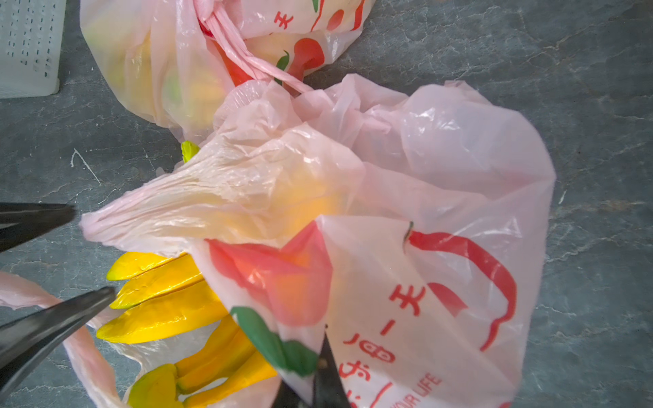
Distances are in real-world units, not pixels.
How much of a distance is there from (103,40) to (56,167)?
0.775 feet

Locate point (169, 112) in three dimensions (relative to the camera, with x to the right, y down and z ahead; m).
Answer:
(-0.133, -0.079, 0.211)

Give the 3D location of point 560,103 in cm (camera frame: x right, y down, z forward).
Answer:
(25.7, -9.8, 23.9)

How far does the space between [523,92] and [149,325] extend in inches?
15.87

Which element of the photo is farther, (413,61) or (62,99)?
(62,99)

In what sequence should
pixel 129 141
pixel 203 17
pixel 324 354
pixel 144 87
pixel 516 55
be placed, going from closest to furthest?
pixel 324 354
pixel 203 17
pixel 144 87
pixel 516 55
pixel 129 141

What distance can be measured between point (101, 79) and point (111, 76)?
16.1cm

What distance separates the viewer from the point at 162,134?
300 millimetres

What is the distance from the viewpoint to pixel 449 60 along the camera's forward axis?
25.7 centimetres

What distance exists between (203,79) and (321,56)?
0.129 m

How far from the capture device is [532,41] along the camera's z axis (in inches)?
9.70

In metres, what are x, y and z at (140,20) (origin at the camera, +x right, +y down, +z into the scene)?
(-0.127, -0.126, 0.168)

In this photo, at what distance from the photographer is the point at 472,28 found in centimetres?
25.6

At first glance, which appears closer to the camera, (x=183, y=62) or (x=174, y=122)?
(x=183, y=62)

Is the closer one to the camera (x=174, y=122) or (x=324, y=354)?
(x=324, y=354)

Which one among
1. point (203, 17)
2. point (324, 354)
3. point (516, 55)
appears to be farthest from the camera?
point (516, 55)

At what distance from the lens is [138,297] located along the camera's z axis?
171 millimetres

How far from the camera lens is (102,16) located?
0.182m

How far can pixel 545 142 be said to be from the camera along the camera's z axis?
0.238 metres

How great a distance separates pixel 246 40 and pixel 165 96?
0.279 feet

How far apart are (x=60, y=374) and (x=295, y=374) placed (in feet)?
1.409

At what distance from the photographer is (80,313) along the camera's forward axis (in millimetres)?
121

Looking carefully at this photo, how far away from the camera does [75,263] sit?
1.004ft
